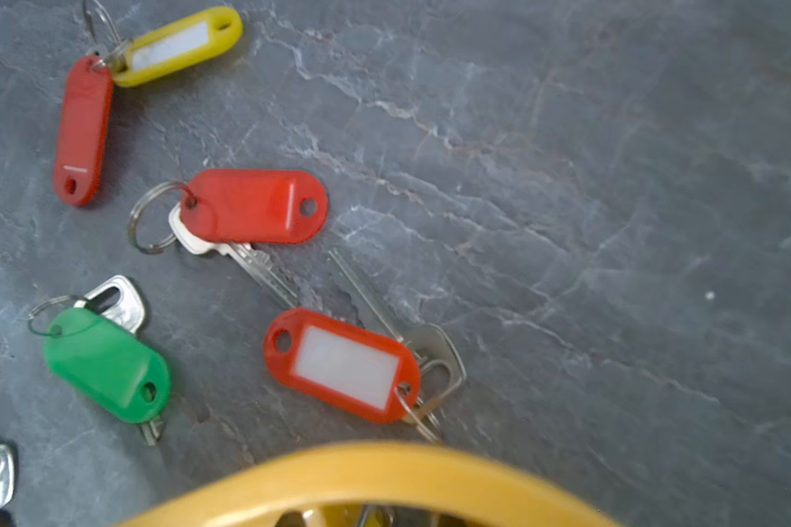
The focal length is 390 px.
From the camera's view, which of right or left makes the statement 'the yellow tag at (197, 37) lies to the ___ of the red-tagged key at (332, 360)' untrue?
right

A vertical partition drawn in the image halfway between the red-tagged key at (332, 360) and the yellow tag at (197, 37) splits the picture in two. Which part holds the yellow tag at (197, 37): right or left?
left

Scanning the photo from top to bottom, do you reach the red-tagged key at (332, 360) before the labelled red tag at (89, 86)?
no

